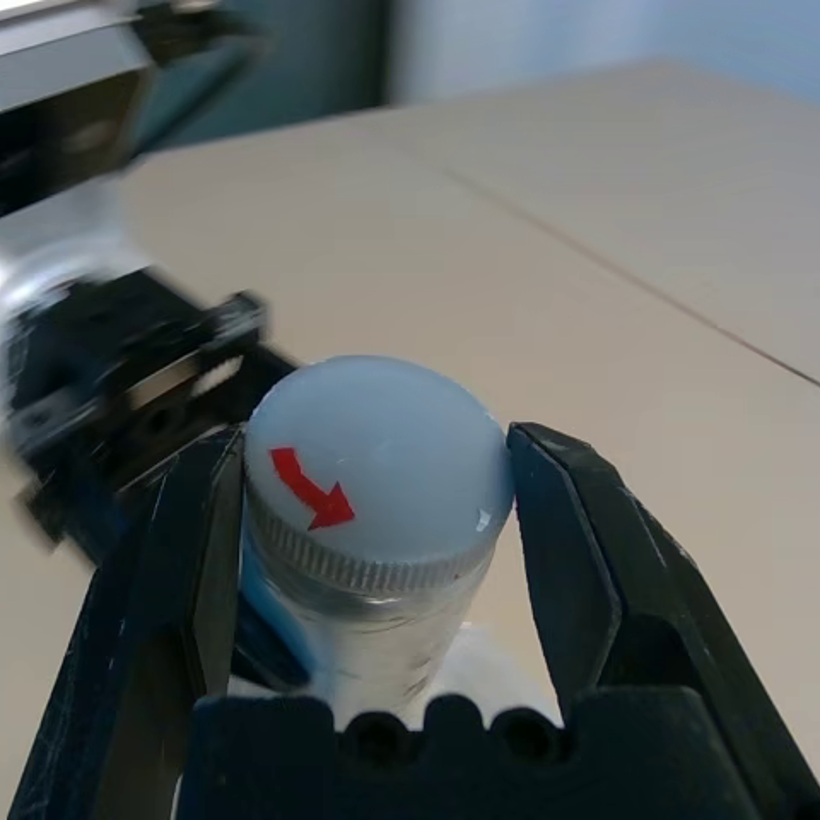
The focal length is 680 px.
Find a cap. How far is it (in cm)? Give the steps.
Location: (378, 465)
Endpoints: (246, 474), (508, 474)
Apparent size = 508 - 246 = 262 px
Real size ~ 4.8 cm
Depth = focal length * real size / apparent size = 680 * 4.8 / 262 = 12.5 cm
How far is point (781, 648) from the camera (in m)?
0.316
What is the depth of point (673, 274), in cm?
58.1
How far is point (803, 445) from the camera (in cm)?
42.1
